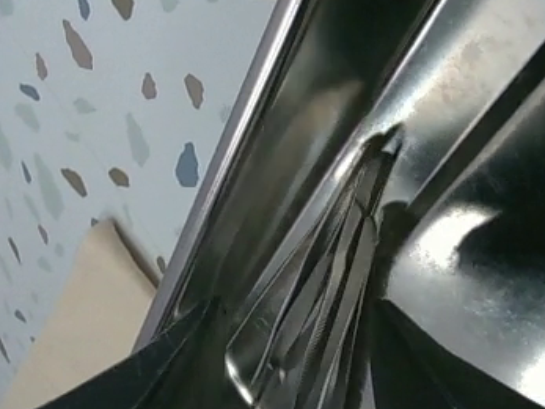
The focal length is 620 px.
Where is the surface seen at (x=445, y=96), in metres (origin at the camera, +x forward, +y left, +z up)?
(0.138, -0.039, 0.024)

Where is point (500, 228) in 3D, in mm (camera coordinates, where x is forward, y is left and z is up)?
(141, -53, -6)

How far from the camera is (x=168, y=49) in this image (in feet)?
0.662

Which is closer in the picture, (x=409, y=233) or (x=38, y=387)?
(x=409, y=233)

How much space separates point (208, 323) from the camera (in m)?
0.126

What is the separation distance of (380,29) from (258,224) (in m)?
0.064

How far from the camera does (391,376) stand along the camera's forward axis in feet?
0.383

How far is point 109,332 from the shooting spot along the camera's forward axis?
30.6 centimetres

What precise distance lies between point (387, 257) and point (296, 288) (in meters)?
0.041

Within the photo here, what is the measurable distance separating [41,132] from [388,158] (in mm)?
188

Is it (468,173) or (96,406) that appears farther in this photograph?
(468,173)

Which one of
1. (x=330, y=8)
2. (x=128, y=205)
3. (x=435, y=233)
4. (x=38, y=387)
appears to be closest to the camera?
(x=330, y=8)

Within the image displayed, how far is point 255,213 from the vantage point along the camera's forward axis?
16.5cm

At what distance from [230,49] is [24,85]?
0.137 metres

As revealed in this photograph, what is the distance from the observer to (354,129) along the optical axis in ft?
0.518

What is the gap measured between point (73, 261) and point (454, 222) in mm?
225

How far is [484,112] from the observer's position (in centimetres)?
13.3

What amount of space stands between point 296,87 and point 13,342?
392 mm

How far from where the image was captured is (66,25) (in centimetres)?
23.7

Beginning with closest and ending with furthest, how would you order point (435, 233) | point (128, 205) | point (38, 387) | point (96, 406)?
point (96, 406), point (435, 233), point (128, 205), point (38, 387)

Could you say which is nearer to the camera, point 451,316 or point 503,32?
point 503,32

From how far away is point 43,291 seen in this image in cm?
36.3

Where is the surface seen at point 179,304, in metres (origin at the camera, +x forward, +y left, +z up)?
(0.174, 0.026, -0.028)
